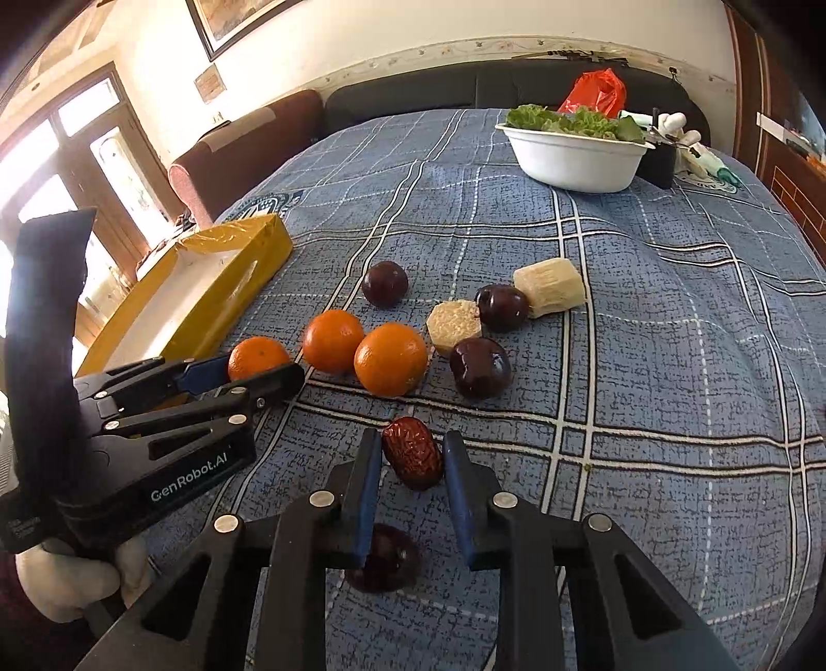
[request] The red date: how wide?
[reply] 20 mm.
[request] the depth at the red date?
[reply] 119 mm.
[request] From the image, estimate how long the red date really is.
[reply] 31 mm.
